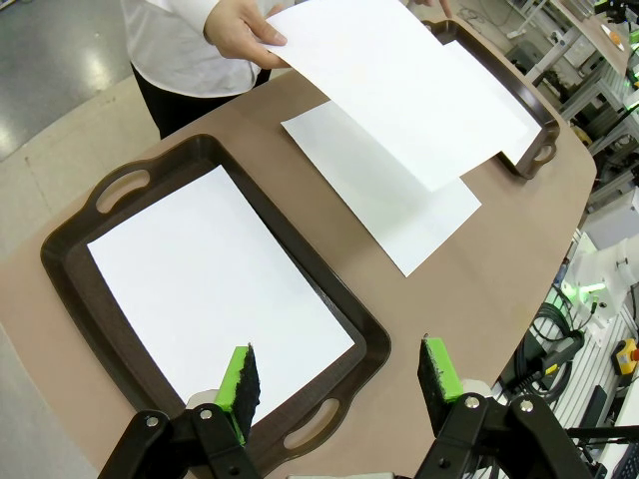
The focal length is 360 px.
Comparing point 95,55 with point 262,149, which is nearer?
point 262,149

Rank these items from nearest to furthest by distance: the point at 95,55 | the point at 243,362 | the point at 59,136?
1. the point at 243,362
2. the point at 59,136
3. the point at 95,55

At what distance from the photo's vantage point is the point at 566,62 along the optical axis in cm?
277.9

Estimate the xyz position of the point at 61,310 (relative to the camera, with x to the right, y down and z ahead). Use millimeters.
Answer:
(-321, 85, 366)

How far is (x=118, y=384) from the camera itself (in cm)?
33.8

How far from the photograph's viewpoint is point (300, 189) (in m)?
0.502

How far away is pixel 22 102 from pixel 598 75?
10.528 ft

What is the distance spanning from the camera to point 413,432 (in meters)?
0.426

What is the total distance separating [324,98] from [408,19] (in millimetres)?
217

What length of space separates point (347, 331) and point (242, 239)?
0.584 feet

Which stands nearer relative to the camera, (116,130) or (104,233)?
(104,233)

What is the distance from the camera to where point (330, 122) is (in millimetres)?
555

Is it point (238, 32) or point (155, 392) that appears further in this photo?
point (155, 392)

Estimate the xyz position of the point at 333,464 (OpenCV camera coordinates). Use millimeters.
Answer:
(19, 275, 390)

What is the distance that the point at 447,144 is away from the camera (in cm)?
35.7

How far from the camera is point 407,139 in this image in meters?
0.354

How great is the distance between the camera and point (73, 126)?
1319mm

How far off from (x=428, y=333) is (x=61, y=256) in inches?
19.90

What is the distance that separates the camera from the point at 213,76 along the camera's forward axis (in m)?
0.604

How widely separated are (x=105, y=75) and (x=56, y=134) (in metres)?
0.398

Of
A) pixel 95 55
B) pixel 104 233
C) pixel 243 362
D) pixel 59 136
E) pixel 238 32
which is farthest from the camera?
pixel 95 55

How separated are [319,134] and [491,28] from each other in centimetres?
314.0

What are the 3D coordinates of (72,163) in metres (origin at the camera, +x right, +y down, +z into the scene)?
(-1.053, -0.341, 1.269)
